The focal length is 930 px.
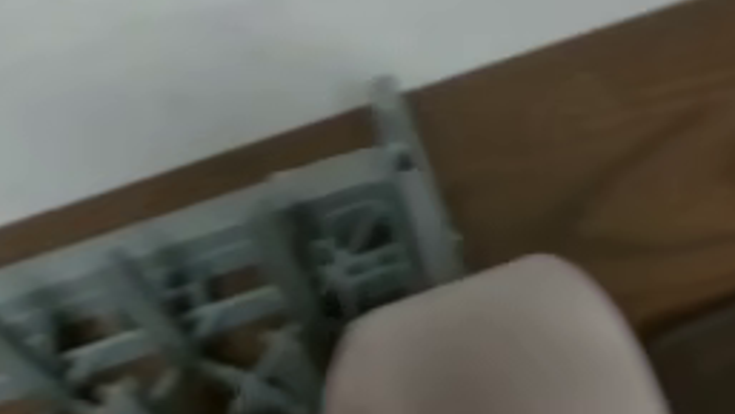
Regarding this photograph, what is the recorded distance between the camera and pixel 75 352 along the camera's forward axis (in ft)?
1.264

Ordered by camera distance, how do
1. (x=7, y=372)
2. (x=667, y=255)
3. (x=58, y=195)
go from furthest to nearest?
(x=58, y=195)
(x=667, y=255)
(x=7, y=372)

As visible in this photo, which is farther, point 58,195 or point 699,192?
point 58,195

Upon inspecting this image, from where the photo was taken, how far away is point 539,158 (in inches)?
16.56

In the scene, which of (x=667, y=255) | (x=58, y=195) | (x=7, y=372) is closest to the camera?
(x=7, y=372)

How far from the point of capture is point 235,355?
382 millimetres

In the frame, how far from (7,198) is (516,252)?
23.8 cm

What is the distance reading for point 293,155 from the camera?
17.68 inches

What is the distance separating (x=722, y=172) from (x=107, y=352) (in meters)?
0.271

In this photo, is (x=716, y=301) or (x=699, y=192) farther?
(x=699, y=192)

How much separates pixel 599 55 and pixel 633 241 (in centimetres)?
10.7

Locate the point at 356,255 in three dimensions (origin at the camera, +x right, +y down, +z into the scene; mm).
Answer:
(-4, 20, 388)

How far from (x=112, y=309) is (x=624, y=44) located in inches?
10.55

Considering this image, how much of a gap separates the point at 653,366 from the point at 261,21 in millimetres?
215

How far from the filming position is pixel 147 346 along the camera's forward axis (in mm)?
383

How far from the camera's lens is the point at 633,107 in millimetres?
427

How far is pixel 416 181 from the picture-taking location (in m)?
0.303

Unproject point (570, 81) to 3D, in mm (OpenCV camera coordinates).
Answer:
(98, -61, 442)

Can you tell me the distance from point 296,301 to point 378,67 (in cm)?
12.5

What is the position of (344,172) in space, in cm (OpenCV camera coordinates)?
(-0.9, -1.5, 39.5)

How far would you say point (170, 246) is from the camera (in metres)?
0.394

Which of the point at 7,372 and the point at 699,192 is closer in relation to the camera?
the point at 7,372

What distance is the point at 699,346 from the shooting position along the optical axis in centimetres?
35.0
